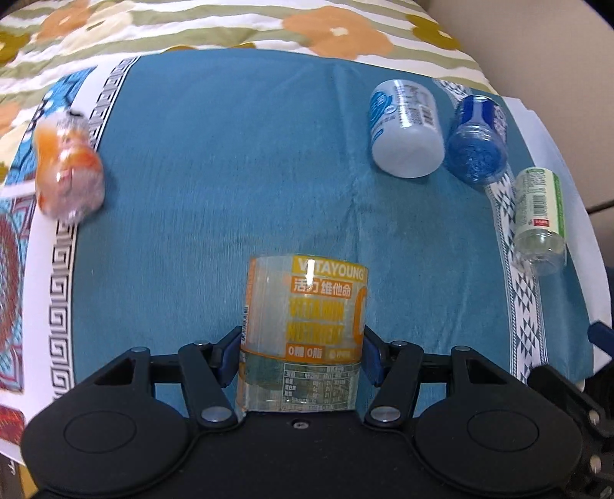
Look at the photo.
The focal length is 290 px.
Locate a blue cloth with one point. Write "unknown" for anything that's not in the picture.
(230, 192)

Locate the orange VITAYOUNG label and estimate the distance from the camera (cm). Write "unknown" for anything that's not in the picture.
(305, 330), 10.6 cm

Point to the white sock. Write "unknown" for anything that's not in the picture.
unknown

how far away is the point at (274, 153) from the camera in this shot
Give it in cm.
Approximately 22.7 cm.

